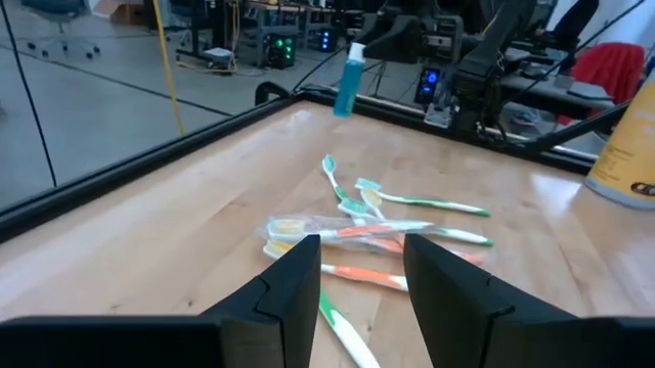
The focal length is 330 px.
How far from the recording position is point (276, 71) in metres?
4.929

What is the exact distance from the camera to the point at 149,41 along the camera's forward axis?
5.079 meters

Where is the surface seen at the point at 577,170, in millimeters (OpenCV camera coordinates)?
(486, -35, 644)

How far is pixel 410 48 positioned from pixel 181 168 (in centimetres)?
33.2

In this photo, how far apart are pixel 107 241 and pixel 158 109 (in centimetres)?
298.3

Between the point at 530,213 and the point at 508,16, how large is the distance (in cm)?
38.6

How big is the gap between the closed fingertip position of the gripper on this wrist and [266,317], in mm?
57

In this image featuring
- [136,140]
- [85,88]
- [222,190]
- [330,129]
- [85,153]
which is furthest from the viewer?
[85,88]

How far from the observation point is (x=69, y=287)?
24.4 centimetres

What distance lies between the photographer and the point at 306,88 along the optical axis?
78.3cm

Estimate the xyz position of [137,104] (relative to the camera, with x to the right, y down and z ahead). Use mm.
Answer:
(-1691, -731, 2888)

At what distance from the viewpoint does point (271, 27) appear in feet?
16.097

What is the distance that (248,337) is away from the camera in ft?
0.136

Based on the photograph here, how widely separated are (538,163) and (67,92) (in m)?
3.604

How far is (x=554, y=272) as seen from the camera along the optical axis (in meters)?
0.359

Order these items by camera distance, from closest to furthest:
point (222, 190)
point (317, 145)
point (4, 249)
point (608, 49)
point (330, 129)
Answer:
point (4, 249) → point (222, 190) → point (317, 145) → point (330, 129) → point (608, 49)

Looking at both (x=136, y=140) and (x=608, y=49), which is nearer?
(x=136, y=140)

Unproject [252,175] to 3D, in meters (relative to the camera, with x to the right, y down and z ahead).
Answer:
(-0.102, -0.016, 0.433)

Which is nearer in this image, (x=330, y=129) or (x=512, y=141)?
(x=330, y=129)

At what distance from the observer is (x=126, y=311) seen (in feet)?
0.775

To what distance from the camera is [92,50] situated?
13.050 ft

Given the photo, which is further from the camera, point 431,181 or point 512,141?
point 512,141

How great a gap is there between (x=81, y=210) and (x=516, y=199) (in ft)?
1.819

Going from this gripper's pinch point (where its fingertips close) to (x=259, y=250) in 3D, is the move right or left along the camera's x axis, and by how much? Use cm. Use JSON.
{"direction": "left", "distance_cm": 7.7}

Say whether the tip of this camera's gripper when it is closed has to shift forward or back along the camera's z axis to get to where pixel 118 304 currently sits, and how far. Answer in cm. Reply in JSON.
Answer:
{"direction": "forward", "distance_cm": 13.0}

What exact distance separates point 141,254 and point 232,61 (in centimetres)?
475.1

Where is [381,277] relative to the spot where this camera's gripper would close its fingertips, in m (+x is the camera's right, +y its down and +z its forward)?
(0.036, 0.061, 0.187)
